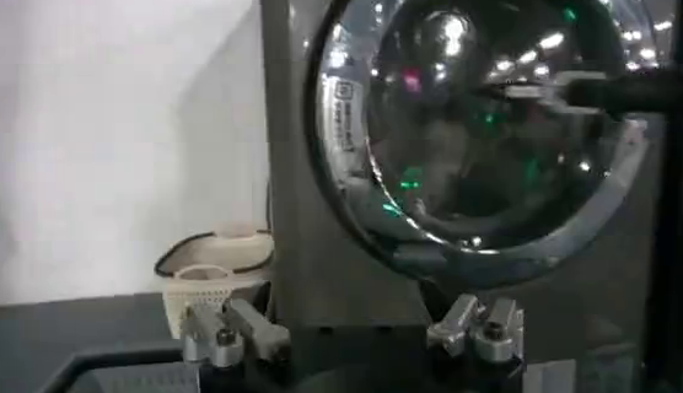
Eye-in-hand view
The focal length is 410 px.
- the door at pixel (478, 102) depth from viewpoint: 690 millimetres
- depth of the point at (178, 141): 1451 millimetres
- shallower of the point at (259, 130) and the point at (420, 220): the point at (420, 220)
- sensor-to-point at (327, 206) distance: 658 millimetres
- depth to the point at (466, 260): 673 millimetres
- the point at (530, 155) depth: 713 millimetres
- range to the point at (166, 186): 1452 millimetres
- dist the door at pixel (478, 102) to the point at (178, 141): 1119 millimetres
